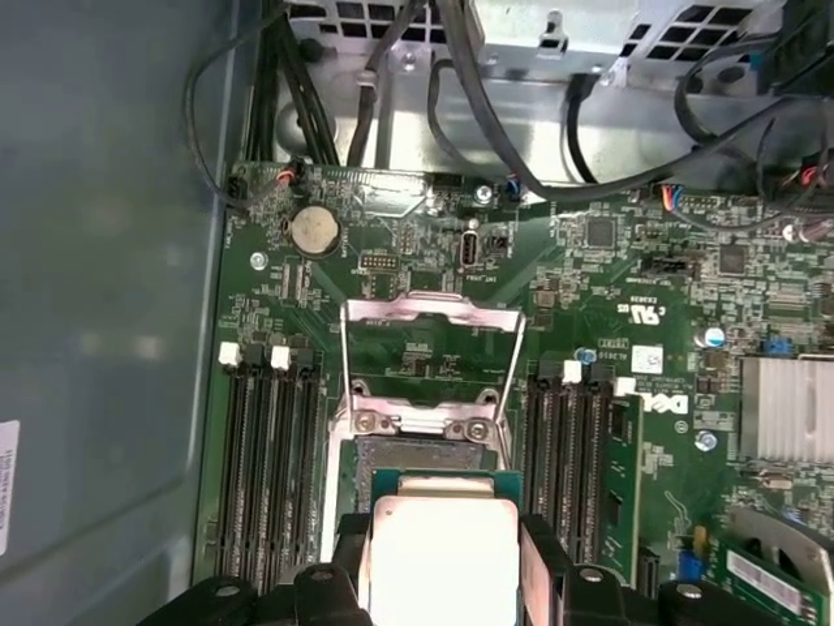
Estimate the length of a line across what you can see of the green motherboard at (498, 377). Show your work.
Actual size ≈ 22.5 cm
Endpoints: (211, 377), (740, 377)
Size in the image = 740 − 211 = 529 px
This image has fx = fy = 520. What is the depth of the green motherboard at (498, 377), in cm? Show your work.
Depth = focal length × actual size ÷ size in the image = 520 × 22.5 ÷ 529 = 22.1 cm
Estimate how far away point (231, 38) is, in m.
0.219
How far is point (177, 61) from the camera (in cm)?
17.8
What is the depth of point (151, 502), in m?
0.181
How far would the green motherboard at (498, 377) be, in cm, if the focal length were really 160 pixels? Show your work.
Depth = focal length × actual size ÷ size in the image = 160 × 22.5 ÷ 529 = 6.8 cm
